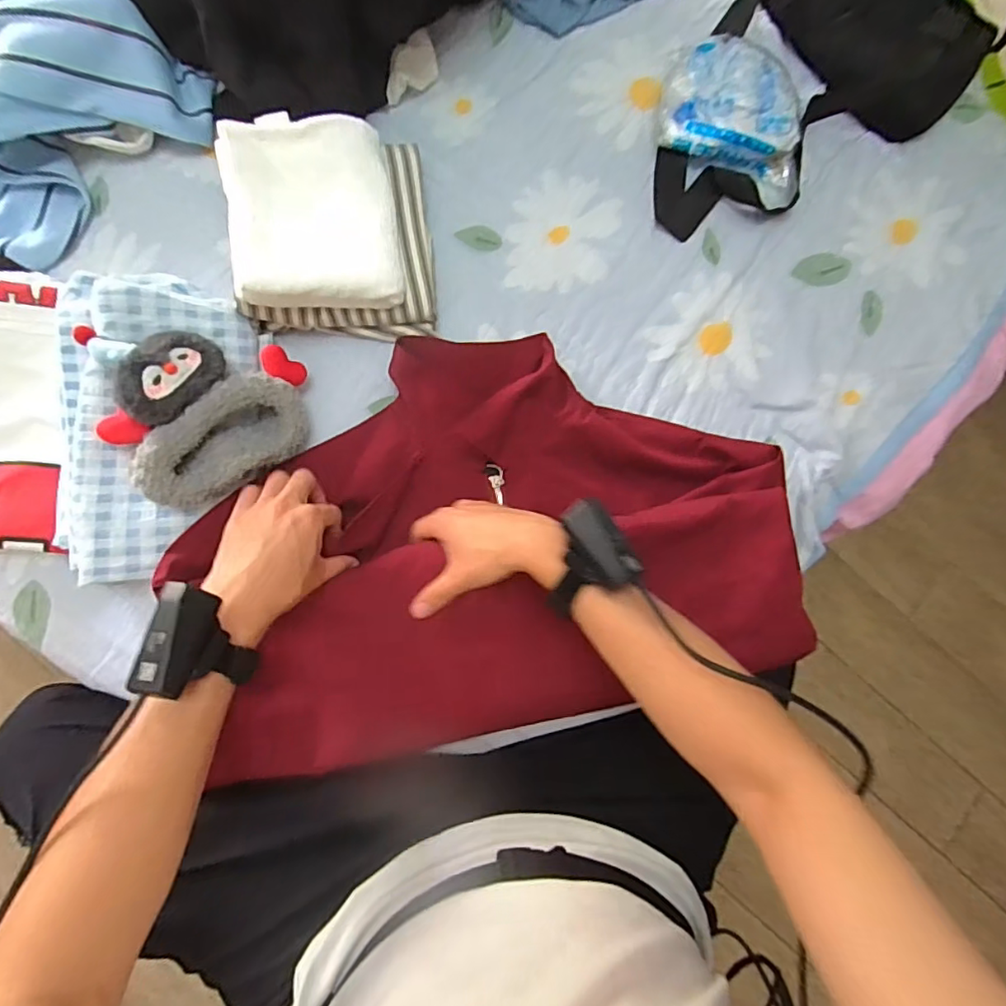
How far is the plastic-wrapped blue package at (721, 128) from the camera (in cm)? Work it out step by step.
Endpoints: (763, 45), (765, 210)
Real size ≈ 19.6 cm
Size in pixels = √((765 - 763)² + (210 - 45)²) = 165 px
Focal length ≈ 550 px
Distance from the camera = focal length · real size / size in pixels = 550 · 19.6 / 165 = 65.3 cm
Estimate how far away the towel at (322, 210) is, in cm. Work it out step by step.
Endpoints: (309, 117), (309, 308)
Real size ≈ 18.4 cm
Size in pixels = 308 - 117 = 191 px
Distance from the camera = focal length · real size / size in pixels = 550 · 18.4 / 191 = 53.0 cm
